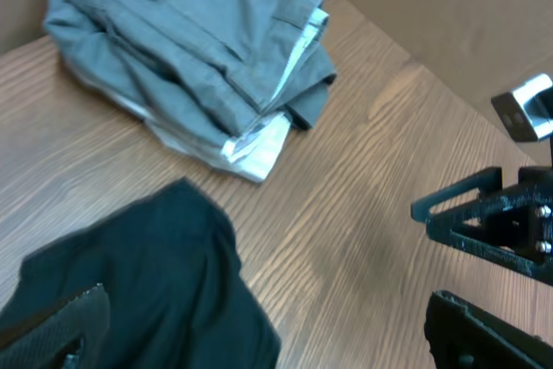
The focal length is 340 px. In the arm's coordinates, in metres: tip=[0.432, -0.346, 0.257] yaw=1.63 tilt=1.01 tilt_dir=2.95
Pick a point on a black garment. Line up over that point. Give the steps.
Black garment: at (189, 321)
Spot straight below the gripper: (167, 347)
Offset right in the image ≈ 0.016 m
Offset up in the image ≈ 0.021 m
Image right, in the arm's axes = (cos(yaw), sin(yaw)) = (cos(1.63), sin(1.63)) = (-0.059, 0.998)
Image up, in the arm's axes = (-sin(yaw), cos(yaw)) = (-0.998, -0.059)
Move = offset right × image right + offset up × image up = 0.016 × (-0.059, 0.998) + 0.021 × (-0.998, -0.059) = (-0.022, 0.015) m
Goal = tip + move = (0.432, -0.346) + (-0.022, 0.015) = (0.410, -0.331) m
Distance to move = √((-0.022)² + 0.015²) = 0.027 m
Lined up before the move (within 0.02 m)? 0.027 ≥ 0.02, so no
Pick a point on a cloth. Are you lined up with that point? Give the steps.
Cloth: at (209, 63)
Spot straight below the gripper: (167, 347)
Offset right in the image ≈ -0.006 m, after correcting for the viewing angle (in raw pixels, the point is right of the landing spot)
Offset up in the image ≈ 0.254 m
Image right, in the arm's axes = (cos(yaw), sin(yaw)) = (cos(1.63), sin(1.63)) = (-0.059, 0.998)
Image up, in the arm's axes = (-sin(yaw), cos(yaw)) = (-0.998, -0.059)
Move = offset right × image right + offset up × image up = -0.006 × (-0.059, 0.998) + 0.254 × (-0.998, -0.059) = (-0.253, -0.021) m
Goal = tip + move = (0.432, -0.346) + (-0.253, -0.021) = (0.179, -0.367) m
Distance to move = √((-0.253)² + (-0.021)²) = 0.254 m
Lined up (within 0.02 m)? 0.254 ≥ 0.02, so no
